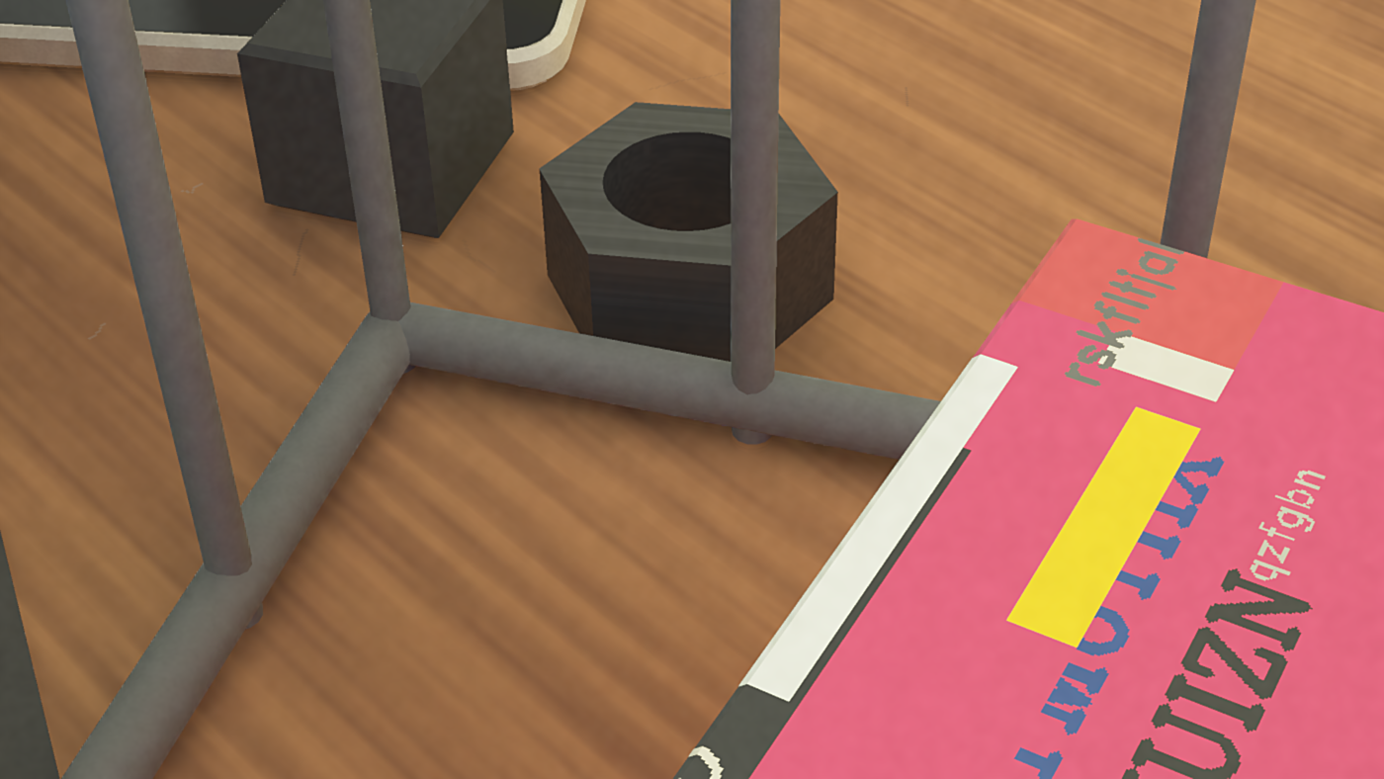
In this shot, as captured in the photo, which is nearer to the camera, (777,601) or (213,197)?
(777,601)

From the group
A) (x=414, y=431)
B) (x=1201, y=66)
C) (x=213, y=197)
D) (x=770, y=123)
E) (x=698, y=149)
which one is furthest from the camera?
(x=213, y=197)

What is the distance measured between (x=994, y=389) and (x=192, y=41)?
8.40 inches

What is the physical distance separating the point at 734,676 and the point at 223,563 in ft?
0.214

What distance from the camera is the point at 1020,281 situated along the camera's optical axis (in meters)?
0.319

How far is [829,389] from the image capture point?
0.285 m

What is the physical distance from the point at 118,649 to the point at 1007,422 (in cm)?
13.2

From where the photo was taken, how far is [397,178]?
1.056 feet

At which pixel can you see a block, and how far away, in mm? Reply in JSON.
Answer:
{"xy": [422, 98], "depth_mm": 310}

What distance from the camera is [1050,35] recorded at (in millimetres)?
372

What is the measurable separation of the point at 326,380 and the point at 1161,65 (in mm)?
162

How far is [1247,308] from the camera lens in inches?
7.78

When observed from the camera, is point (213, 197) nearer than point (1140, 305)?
No

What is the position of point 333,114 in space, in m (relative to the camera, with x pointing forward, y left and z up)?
(0.318, 0.055, 0.042)

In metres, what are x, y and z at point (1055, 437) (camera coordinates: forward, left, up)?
(0.185, -0.032, -0.004)

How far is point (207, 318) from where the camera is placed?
0.315m

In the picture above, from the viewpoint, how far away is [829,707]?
0.531ft

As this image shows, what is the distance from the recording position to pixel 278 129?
1.061 feet
